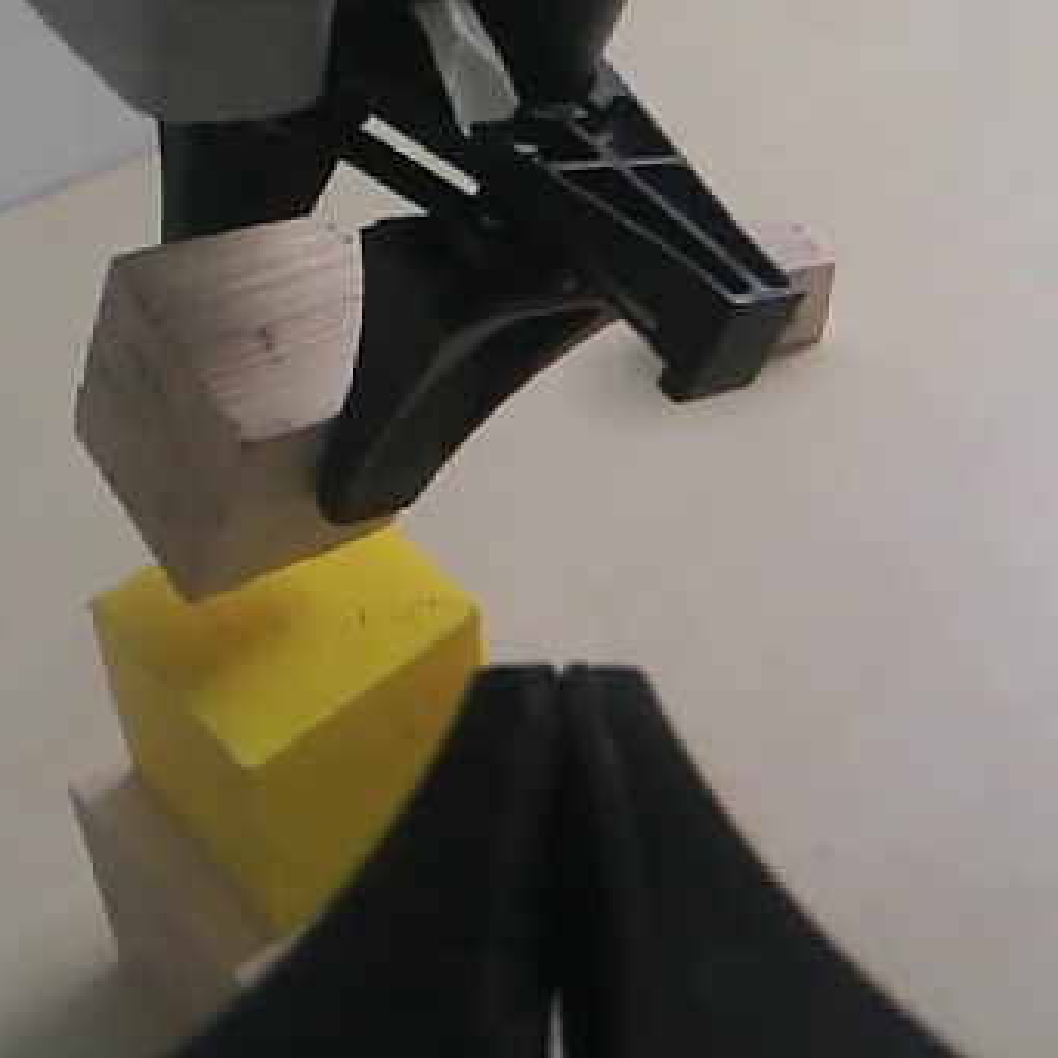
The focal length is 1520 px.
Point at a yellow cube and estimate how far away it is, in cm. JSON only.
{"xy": [292, 703], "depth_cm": 30.3}
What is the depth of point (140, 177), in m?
0.72
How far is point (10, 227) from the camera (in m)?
0.69
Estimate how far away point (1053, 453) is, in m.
0.58
